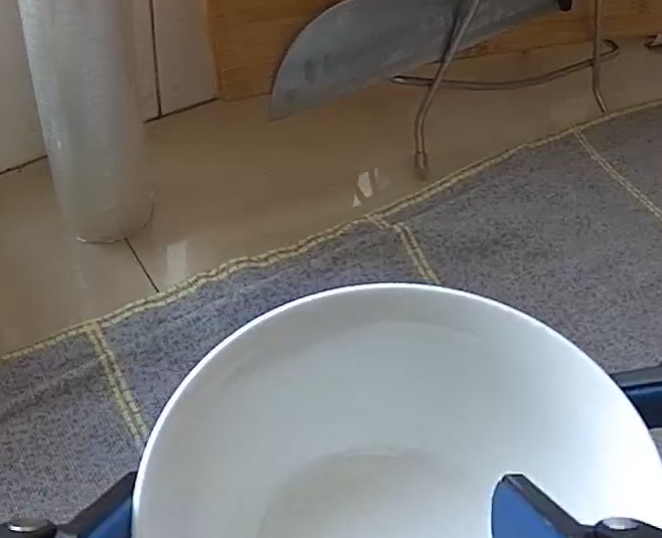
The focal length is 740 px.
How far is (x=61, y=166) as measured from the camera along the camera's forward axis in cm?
32.0

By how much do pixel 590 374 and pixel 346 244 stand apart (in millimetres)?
200

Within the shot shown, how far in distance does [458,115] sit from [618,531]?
35.9 cm

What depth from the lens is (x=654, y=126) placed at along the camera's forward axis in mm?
454

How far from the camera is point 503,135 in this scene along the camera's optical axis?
427 millimetres

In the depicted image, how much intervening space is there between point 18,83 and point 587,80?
36.6 cm

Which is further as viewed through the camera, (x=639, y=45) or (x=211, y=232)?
(x=639, y=45)

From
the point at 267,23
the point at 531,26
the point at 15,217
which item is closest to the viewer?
the point at 267,23

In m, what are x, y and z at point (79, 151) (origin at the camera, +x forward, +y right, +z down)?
(0.313, -0.111, -0.053)

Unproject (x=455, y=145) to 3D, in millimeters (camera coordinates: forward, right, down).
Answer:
(416, 71, -71)

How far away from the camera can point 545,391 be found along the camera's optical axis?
0.162 m

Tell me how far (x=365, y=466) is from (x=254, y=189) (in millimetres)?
233

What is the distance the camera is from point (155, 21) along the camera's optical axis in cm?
37.9

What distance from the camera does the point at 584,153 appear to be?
1.391ft

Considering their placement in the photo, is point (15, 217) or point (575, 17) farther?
point (575, 17)

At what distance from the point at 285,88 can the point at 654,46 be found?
356 millimetres

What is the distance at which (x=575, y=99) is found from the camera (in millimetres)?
465

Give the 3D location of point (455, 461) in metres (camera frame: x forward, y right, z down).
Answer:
(0.173, 0.030, 0.046)

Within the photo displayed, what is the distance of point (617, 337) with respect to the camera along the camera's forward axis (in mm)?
327

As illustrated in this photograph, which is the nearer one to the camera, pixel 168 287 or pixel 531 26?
pixel 168 287

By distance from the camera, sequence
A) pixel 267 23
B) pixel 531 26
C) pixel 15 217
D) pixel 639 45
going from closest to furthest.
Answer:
pixel 267 23 < pixel 15 217 < pixel 531 26 < pixel 639 45

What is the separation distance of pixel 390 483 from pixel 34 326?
0.205 m

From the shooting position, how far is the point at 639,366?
1.042 feet
